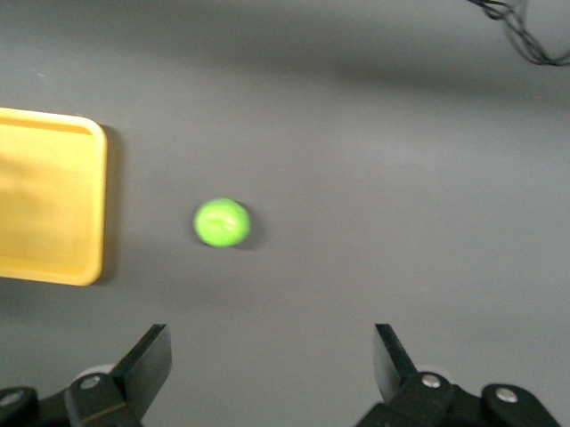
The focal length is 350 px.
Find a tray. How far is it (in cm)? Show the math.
Pixel: (52, 153)
Opposite edges: (47, 281), (54, 115)
Size in the image = √((54 − 47)² + (281 − 115)²) = 166 px
Actual size ≈ 26.5 cm
Distance = focal length × actual size / size in the image = 350 × 26.5 / 166 = 55.9 cm
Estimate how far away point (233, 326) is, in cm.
58.5
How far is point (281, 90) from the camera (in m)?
0.53
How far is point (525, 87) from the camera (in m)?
0.53
